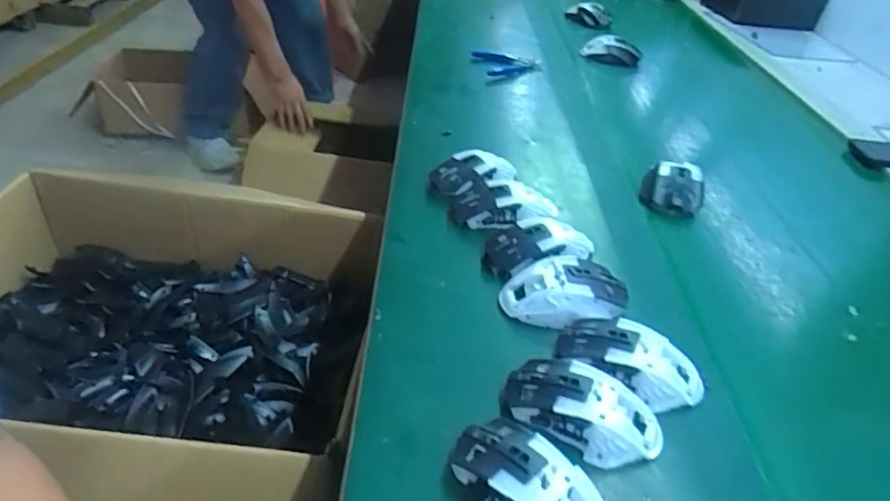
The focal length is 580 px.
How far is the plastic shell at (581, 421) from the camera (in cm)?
43.1
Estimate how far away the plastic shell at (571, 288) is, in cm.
53.2
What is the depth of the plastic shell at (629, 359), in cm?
47.0
